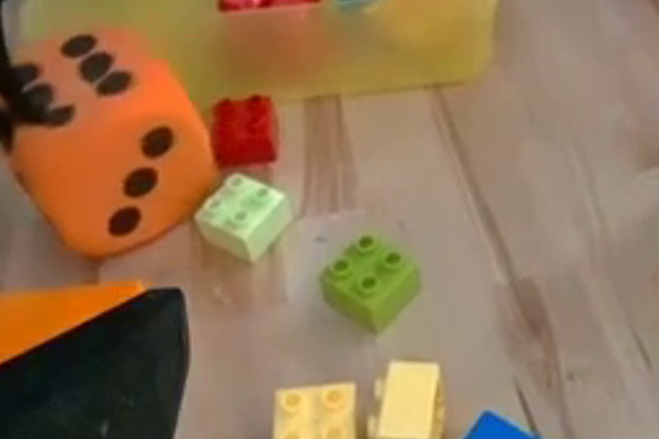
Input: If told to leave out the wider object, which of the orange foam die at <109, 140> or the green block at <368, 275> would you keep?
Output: the green block
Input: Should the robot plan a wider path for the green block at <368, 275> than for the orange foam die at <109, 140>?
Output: no
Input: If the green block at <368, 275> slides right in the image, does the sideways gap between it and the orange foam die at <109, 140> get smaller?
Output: no
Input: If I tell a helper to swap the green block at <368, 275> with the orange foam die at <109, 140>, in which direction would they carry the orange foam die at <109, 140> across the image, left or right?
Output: right
